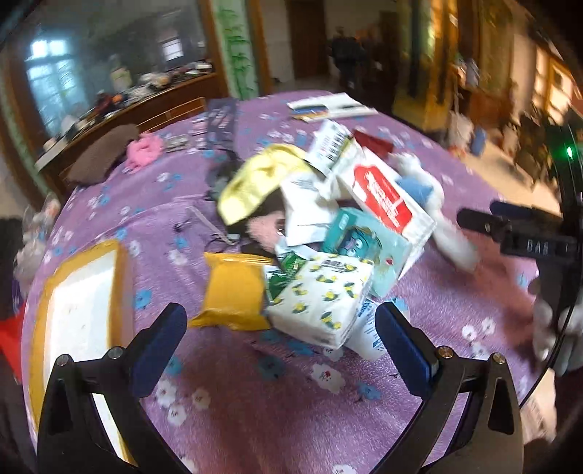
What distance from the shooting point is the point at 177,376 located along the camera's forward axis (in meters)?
0.16

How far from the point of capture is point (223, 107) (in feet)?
0.94

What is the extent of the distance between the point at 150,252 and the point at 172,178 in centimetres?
17.2

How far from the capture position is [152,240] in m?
0.27

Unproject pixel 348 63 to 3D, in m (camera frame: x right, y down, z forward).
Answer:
(0.909, -2.345, 2.220)

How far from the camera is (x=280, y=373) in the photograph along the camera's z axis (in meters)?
0.16

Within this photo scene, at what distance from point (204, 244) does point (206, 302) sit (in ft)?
0.31

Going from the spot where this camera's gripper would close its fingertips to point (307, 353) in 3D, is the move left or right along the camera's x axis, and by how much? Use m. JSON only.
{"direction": "right", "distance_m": 0.022}

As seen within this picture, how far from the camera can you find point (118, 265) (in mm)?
206

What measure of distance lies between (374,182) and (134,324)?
291mm

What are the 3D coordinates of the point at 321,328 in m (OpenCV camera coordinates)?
(0.025, 0.053, 0.128)

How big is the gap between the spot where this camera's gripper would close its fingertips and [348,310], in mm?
44

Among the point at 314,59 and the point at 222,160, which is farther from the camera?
the point at 314,59

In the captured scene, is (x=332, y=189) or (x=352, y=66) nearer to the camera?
(x=332, y=189)

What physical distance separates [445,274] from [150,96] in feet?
4.19

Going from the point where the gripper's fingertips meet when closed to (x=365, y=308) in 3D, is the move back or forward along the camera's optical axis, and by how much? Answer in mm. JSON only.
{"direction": "forward", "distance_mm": 21}

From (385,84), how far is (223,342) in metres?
3.24

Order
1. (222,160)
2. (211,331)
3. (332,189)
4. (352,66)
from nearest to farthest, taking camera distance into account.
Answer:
(211,331) < (332,189) < (222,160) < (352,66)

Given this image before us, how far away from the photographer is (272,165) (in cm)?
22.3

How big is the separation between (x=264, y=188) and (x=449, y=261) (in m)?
0.22

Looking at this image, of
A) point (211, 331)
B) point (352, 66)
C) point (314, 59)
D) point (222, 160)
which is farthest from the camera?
point (314, 59)

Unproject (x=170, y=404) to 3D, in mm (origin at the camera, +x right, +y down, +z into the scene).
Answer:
(-97, 146, 142)

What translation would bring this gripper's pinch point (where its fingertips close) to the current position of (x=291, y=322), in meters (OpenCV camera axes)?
(0.008, 0.019, 0.011)

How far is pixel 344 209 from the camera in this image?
0.19 metres

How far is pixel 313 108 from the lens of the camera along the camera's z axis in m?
0.47

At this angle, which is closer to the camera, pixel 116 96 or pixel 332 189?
pixel 332 189

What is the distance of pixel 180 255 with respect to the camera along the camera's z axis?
246mm
